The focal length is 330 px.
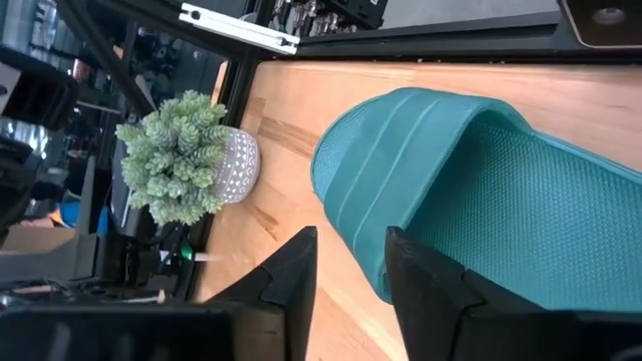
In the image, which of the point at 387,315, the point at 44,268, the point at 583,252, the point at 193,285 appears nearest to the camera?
the point at 583,252

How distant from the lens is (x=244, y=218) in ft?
1.401

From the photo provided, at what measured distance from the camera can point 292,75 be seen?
1.288 feet

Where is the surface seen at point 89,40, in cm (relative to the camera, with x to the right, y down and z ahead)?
(-26.2, -16.0, 35.9)

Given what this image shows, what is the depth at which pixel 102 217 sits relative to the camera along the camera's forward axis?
0.893 meters

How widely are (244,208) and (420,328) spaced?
37.7cm

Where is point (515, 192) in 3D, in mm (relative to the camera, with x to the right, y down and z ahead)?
(98, 4, 166)

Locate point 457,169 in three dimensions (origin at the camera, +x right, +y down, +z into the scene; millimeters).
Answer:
(77, -8, 185)

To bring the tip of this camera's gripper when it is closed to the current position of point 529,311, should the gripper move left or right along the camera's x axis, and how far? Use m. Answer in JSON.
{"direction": "right", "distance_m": 0.024}

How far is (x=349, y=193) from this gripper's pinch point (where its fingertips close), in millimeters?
79

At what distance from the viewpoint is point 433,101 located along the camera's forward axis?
0.154 metres

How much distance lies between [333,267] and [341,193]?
0.335ft

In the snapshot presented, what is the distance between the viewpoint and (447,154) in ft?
0.442

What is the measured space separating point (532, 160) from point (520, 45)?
6.7 centimetres

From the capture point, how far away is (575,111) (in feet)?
0.510

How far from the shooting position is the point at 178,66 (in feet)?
11.590

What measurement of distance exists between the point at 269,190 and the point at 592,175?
304 millimetres

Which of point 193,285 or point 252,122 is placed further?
point 193,285

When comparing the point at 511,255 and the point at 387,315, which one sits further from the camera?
the point at 387,315

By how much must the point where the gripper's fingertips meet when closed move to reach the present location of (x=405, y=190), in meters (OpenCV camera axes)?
(0.027, -0.016, 0.038)

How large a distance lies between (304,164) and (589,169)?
0.774ft

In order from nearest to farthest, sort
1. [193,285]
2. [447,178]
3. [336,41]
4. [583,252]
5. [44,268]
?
[583,252] → [447,178] → [336,41] → [44,268] → [193,285]

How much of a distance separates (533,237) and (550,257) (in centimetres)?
1.1

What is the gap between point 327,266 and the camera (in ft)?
0.914

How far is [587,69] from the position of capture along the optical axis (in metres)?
0.155

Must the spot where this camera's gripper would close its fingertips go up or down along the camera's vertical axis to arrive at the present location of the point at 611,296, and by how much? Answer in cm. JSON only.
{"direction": "down", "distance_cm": 2.7}
